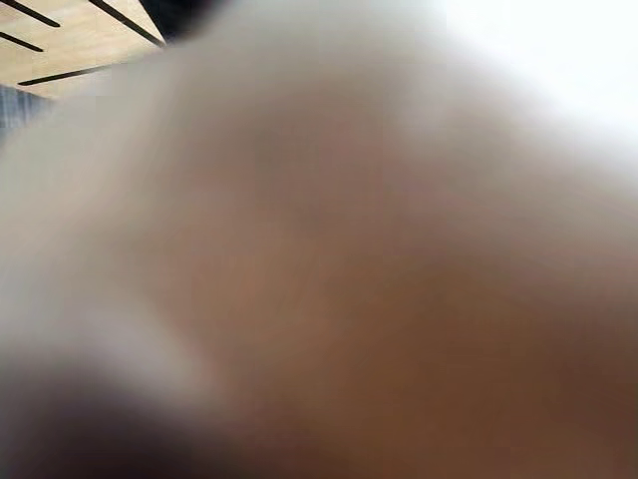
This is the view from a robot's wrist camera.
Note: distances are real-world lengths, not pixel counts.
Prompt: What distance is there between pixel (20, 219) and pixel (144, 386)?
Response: 4.9cm.

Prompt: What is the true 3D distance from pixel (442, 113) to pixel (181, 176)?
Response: 5.8cm.

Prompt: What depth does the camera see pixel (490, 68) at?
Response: 6.7cm.

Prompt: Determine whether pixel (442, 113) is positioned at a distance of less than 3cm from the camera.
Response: No.

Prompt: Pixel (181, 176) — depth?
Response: 6.6cm.

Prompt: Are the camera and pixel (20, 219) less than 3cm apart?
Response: No.

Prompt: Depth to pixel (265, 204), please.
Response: 6.2cm.

